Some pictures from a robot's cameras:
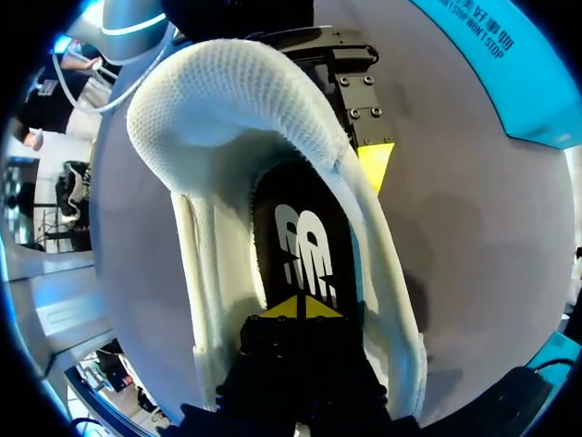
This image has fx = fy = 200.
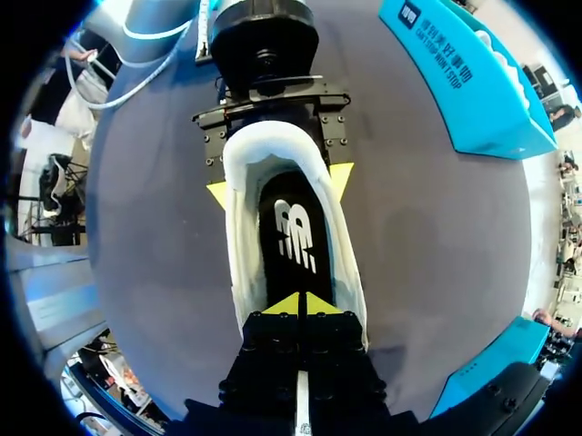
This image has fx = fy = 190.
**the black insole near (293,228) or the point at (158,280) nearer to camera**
black insole near (293,228)

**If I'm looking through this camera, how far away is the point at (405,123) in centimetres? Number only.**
19.5

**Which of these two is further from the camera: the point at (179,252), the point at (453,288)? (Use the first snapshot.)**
point at (179,252)

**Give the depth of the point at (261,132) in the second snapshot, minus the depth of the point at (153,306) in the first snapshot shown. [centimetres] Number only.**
-10.0

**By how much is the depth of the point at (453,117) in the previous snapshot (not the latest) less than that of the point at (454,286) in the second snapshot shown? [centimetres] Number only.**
8.3

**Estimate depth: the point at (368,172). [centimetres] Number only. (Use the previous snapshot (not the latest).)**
8.9

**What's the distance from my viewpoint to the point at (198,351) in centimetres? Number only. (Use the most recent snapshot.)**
18.4

